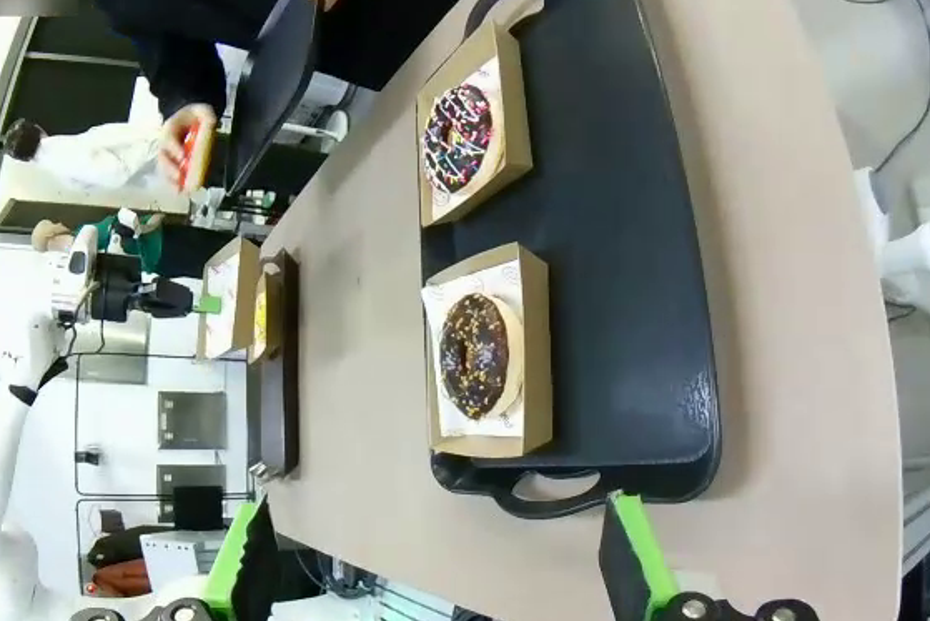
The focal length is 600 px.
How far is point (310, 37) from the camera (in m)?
0.553
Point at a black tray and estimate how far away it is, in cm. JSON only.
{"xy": [603, 210], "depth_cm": 37.7}
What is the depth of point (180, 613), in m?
0.093
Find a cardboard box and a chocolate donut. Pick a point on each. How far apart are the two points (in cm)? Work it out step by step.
Cardboard box: at (488, 44), depth ≈ 44.6 cm
Chocolate donut: at (481, 340), depth ≈ 43.8 cm
Gap across the image ≈ 24.1 cm
Depth gap = 44.6 - 43.8 = 0.8 cm
Distance = sqrt(gap across the image^2 + depth gap^2) = sqrt(24.1^2 + 0.8^2) = 24.1 cm
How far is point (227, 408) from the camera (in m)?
4.679
